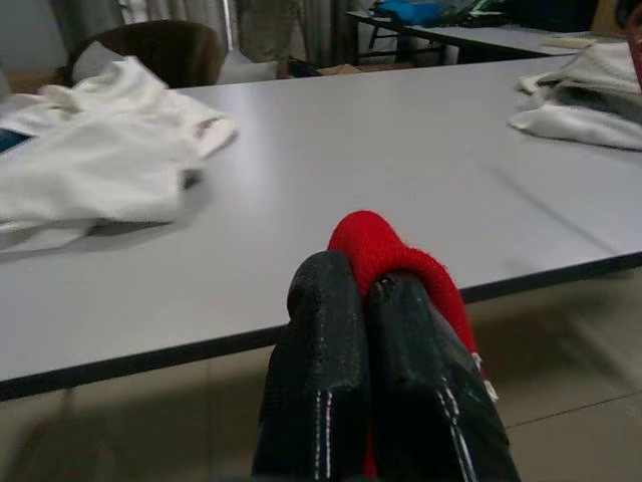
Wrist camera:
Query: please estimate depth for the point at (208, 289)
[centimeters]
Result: 27.7cm
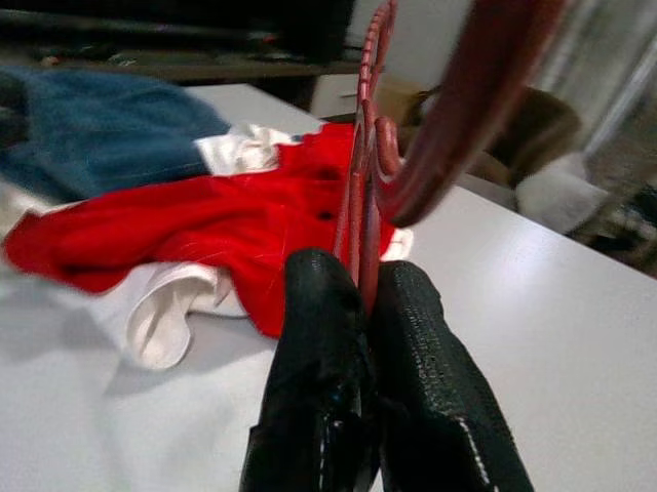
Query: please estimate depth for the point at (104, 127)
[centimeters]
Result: 47.0cm
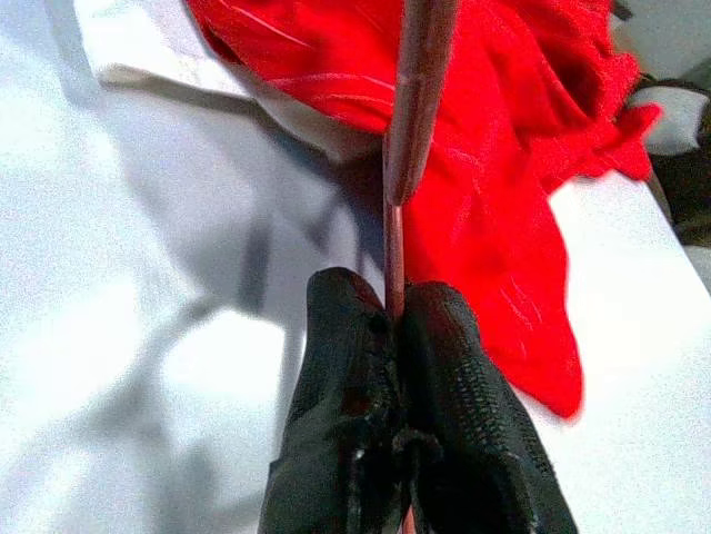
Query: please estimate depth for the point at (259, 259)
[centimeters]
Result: 15.7cm
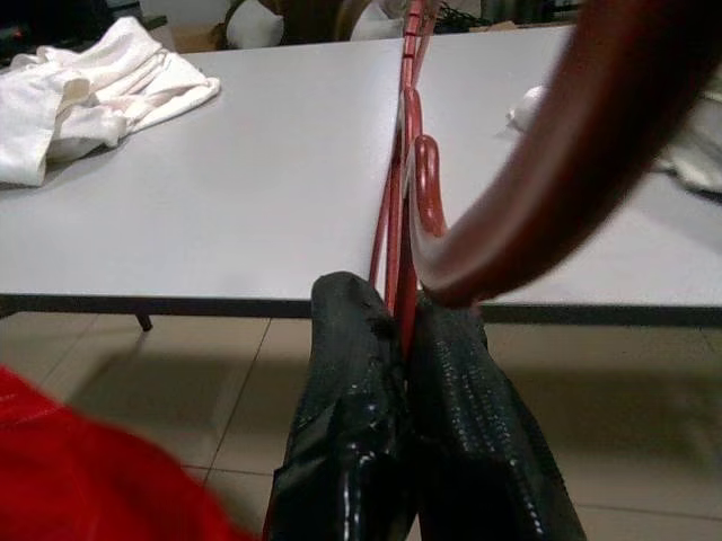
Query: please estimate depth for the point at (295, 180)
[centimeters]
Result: 37.5cm
